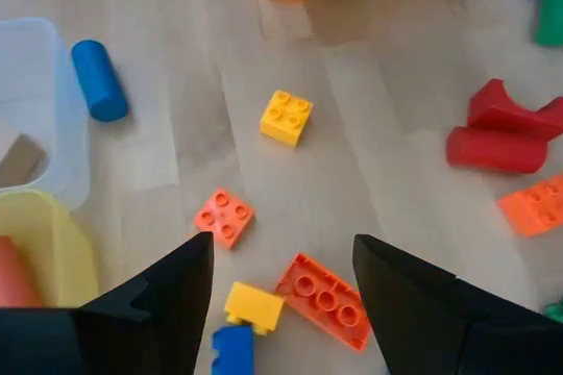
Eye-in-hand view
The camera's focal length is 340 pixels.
Input: Which is nearer to us in this shot, the small yellow block at pixel [254, 305] or the blue cylinder?
Output: The small yellow block
Input: For my lab report, what is the width of the small yellow block at pixel [254, 305]? Measure in cm.
Output: 2 cm
Input: Going by actual dimensions, which is the bigger object here, the blue cylinder or the small yellow block at pixel [254, 305]?
Output: The blue cylinder
Input: Estimate how far from the lens the long orange block at pixel [325, 302] is. Measure in cm.
Output: 21 cm
Input: Teleop here, how wide is the blue cylinder so I can set the jaws? Measure in cm.
Output: 3 cm
